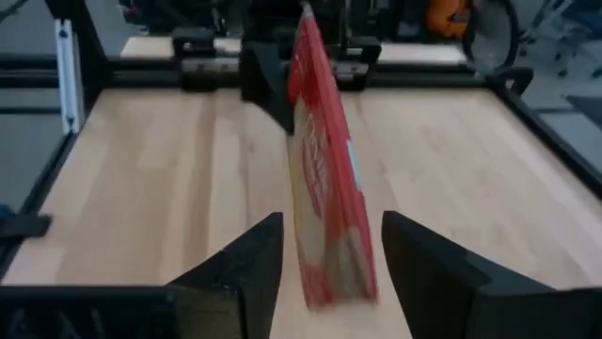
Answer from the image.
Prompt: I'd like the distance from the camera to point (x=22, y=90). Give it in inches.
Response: 18.2 inches

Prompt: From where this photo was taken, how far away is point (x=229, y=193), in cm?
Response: 36.5 centimetres

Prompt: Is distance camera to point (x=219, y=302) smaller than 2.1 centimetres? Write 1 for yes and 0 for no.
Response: 0

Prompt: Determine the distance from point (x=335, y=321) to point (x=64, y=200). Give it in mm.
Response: 319 millimetres

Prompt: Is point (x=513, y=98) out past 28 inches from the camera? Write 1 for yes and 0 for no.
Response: 0

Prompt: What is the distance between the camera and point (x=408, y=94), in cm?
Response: 54.8 centimetres

